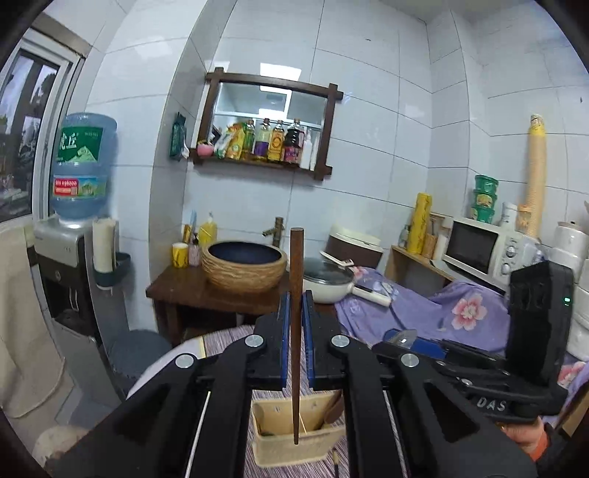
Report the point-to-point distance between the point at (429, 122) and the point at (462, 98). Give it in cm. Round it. 34
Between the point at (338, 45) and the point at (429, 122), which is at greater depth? point at (429, 122)
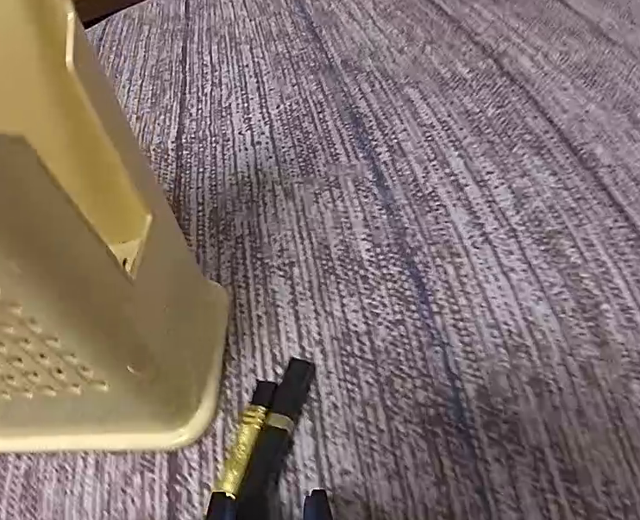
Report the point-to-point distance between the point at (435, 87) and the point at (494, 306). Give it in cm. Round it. 13
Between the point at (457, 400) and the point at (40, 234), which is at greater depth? point at (457, 400)
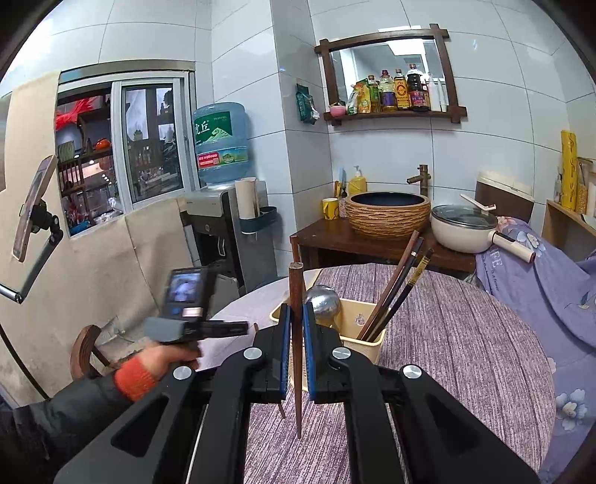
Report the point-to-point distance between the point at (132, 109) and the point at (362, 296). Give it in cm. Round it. 128
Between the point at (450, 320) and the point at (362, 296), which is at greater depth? point at (362, 296)
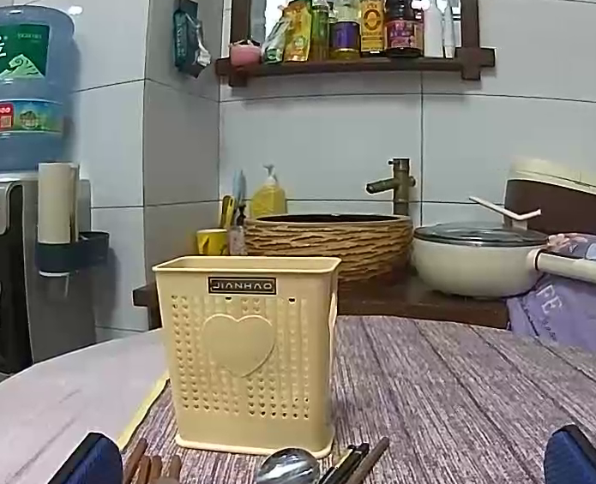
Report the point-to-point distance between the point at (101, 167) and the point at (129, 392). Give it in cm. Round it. 81
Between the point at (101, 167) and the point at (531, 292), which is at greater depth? point at (101, 167)
